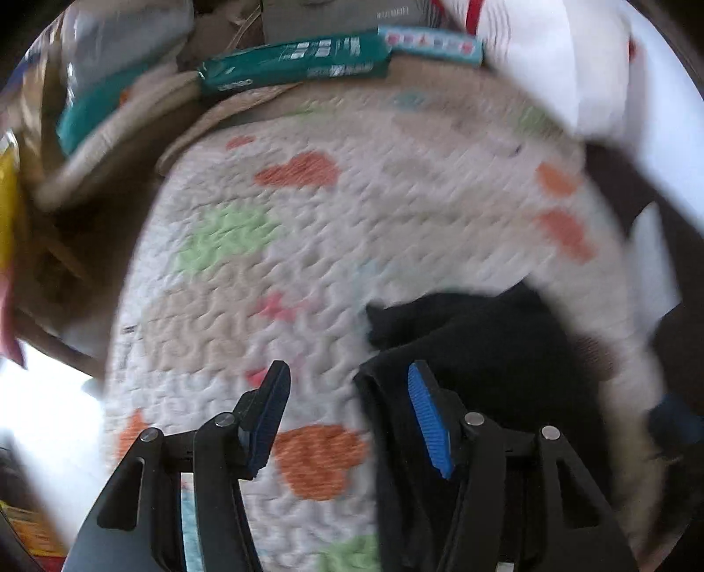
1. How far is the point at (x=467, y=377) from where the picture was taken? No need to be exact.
142 millimetres.
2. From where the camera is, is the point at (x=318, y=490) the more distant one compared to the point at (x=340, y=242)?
No.
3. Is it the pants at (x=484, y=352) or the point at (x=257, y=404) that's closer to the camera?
The point at (x=257, y=404).
